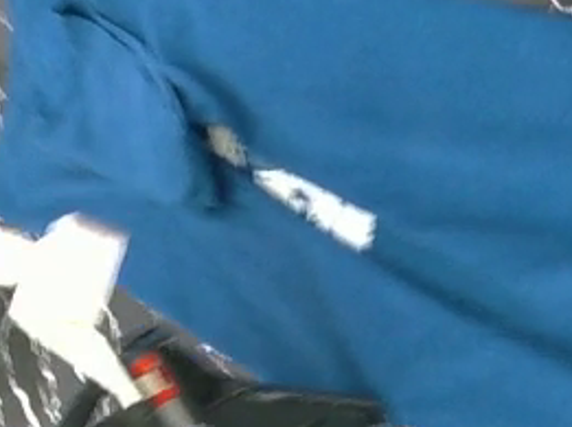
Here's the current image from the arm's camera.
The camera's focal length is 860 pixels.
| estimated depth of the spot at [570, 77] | 33 centimeters |
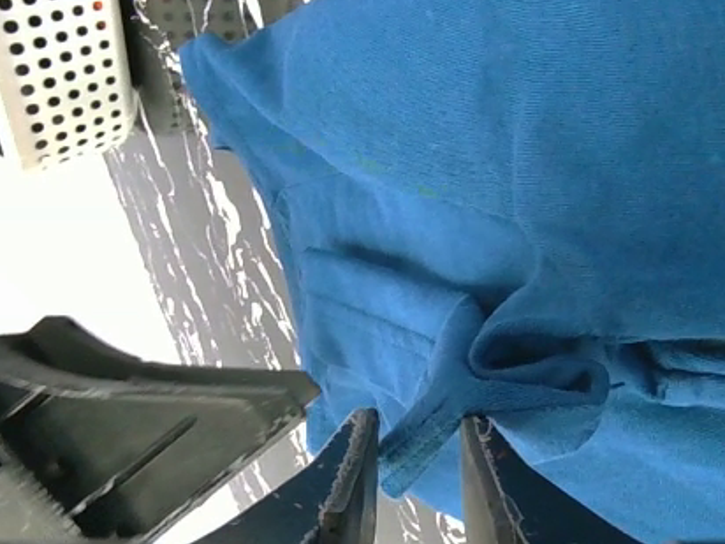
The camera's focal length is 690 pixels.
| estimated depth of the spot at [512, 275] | 19 centimeters |
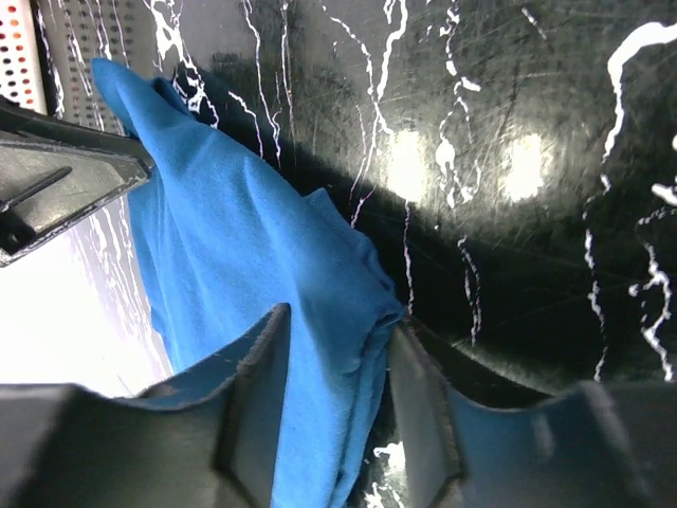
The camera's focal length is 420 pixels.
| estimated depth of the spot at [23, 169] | 20 centimeters |
